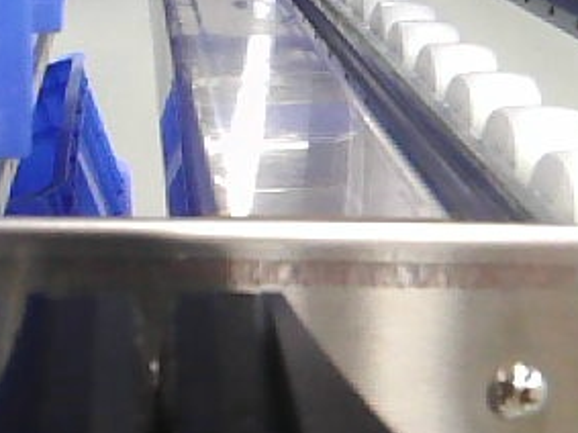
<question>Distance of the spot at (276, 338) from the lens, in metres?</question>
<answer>0.102 metres</answer>
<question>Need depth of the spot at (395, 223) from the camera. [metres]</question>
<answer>0.162 metres</answer>
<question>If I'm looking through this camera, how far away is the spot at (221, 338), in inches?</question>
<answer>4.0 inches</answer>
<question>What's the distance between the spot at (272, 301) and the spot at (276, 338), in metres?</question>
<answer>0.008 metres</answer>
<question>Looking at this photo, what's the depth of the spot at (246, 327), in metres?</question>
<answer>0.104 metres</answer>
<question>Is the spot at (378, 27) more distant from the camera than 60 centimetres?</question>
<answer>No</answer>
